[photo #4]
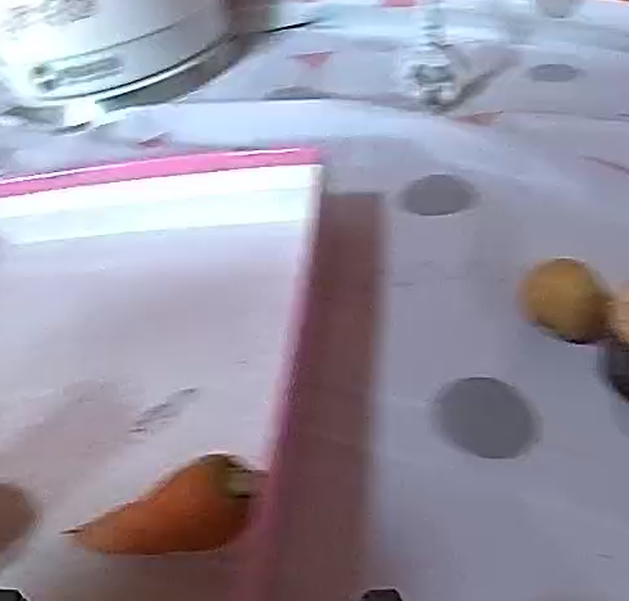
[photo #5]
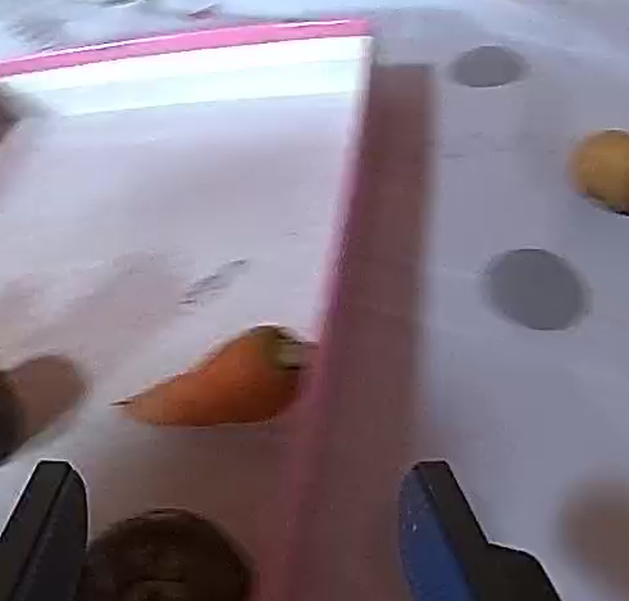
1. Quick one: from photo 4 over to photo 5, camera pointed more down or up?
down
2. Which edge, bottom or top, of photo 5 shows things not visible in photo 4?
bottom
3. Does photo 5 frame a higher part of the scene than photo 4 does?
no
